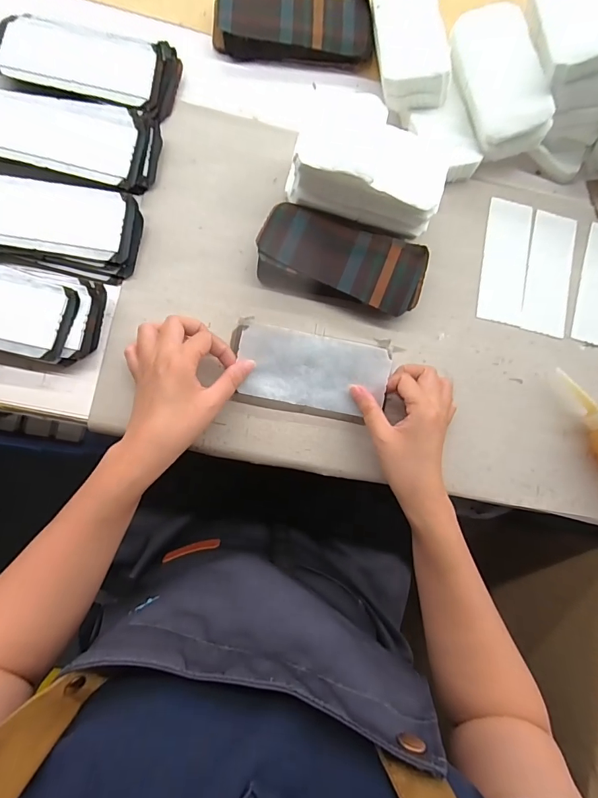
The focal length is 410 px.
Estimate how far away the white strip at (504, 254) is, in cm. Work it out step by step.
Edge pixels: (513, 202), (498, 322)
True size ≈ 14.0 cm
Apparent size = √((513 - 498)² + (322 - 202)²) = 121 px
Depth = focal length × true size / apparent size = 410 × 14.0 / 121 = 47.4 cm
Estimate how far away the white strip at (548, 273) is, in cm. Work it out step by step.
Edge pixels: (555, 214), (541, 333)
True size ≈ 13.9 cm
Apparent size = √((555 - 541)² + (333 - 214)²) = 120 px
Depth = focal length × true size / apparent size = 410 × 13.9 / 120 = 47.5 cm
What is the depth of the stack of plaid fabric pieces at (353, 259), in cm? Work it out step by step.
Edge pixels: (256, 238), (423, 285)
True size ≈ 18.4 cm
Apparent size = √((423 - 256)² + (285 - 238)²) = 173 px
Depth = focal length × true size / apparent size = 410 × 18.4 / 173 = 43.6 cm
